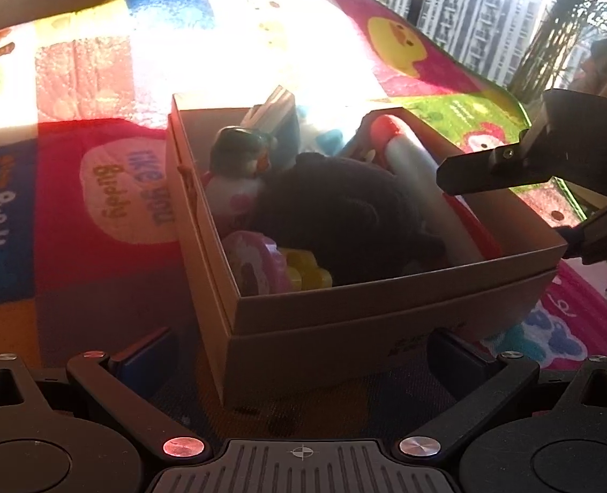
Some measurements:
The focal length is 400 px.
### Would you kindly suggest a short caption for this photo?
Box of toys on a colourful mat

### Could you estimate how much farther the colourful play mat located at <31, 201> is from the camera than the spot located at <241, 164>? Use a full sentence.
Measured from the camera, the colourful play mat located at <31, 201> sits behind the spot located at <241, 164> by 4.2 centimeters.

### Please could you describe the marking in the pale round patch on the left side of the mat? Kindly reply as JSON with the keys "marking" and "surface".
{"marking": "printed lettering", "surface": "mat"}

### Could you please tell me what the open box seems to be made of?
Cardboard

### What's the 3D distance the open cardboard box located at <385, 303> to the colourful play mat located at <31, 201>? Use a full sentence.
The distance separating the open cardboard box located at <385, 303> and the colourful play mat located at <31, 201> is roughly 24.3 centimeters.

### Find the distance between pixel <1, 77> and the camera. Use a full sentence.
Pixel <1, 77> sits 26.7 centimeters from the camera.

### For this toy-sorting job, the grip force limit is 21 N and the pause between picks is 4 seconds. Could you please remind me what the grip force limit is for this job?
The grip force limit is 21 N.

